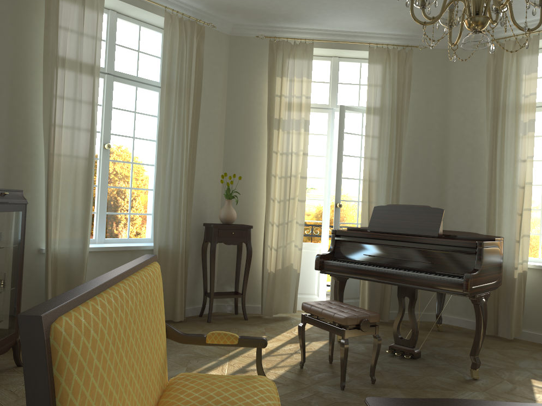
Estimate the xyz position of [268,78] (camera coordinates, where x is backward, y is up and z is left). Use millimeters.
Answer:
(-5924, 1524, 30)

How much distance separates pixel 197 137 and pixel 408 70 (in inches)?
108

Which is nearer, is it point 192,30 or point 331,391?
point 331,391

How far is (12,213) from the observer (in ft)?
11.6

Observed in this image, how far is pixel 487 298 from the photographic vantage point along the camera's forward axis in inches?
162

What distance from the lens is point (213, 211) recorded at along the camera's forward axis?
236 inches

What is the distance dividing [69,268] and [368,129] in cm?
374

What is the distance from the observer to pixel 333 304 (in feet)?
13.3

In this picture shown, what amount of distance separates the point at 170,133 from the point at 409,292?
2.98m

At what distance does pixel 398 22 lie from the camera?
5677 mm

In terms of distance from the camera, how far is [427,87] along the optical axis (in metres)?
6.19

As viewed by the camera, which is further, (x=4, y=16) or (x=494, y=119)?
(x=494, y=119)

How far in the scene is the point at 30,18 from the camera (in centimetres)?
435

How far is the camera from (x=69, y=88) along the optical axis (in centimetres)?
448

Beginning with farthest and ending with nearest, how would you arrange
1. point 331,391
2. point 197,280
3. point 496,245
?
point 197,280
point 496,245
point 331,391

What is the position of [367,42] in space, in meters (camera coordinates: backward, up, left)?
(-6.15, 2.05, -1.22)

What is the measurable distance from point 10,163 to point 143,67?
77.4 inches

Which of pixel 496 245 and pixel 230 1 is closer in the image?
pixel 496 245

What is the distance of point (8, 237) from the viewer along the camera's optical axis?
3513mm

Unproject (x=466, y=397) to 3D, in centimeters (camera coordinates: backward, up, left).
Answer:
(-363, -146, -146)

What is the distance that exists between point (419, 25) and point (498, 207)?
234cm

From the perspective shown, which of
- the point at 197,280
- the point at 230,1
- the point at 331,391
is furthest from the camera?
the point at 197,280

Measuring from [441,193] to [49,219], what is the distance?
4.56 meters
